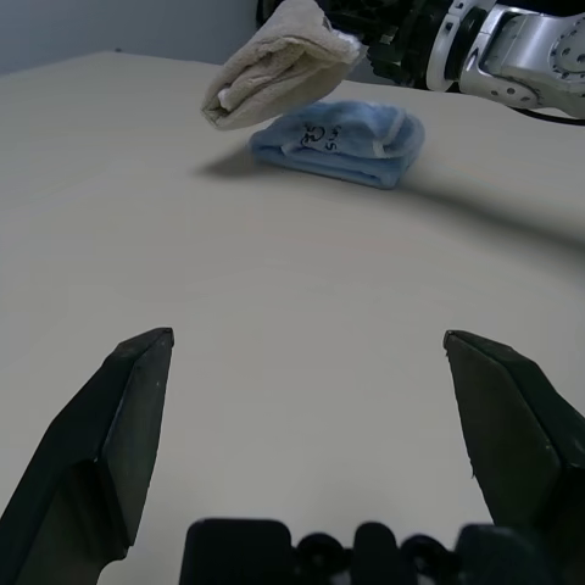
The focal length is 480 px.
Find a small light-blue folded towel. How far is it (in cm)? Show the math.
Location: (343, 134)
Opposite edges: (274, 123), (417, 154)
Span in the image = sqrt((417 - 274)^2 + (154 - 123)^2) = 146 px
Physical span: about 14.9 cm
Depth = focal length * physical span / span in the image = 480 * 14.9 / 146 = 49.0 cm
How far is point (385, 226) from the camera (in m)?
0.430
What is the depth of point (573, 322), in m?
0.319
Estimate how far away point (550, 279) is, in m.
0.358
